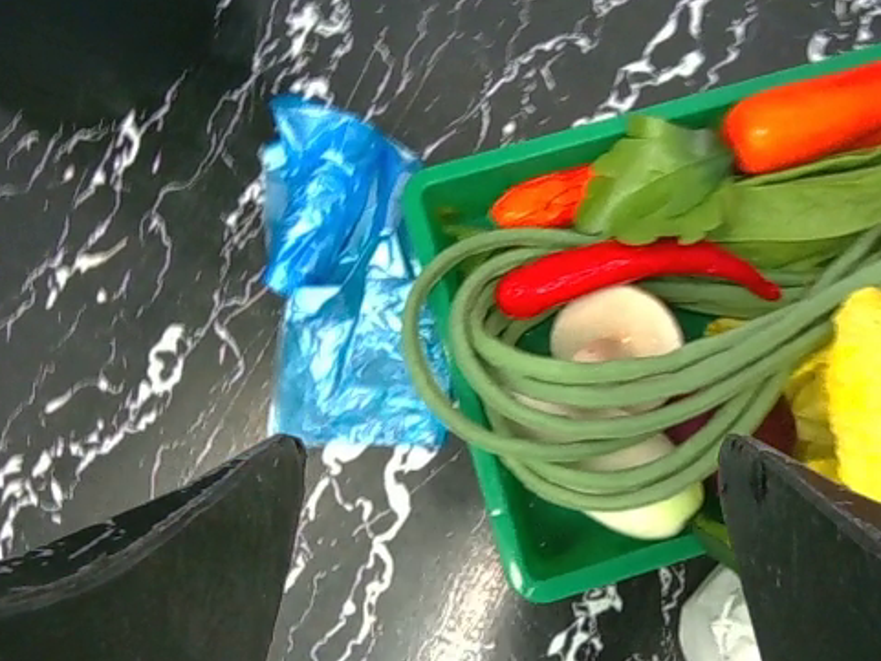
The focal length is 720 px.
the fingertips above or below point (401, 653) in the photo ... above
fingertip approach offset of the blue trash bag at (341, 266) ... 10 in
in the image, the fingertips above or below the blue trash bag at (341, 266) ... below
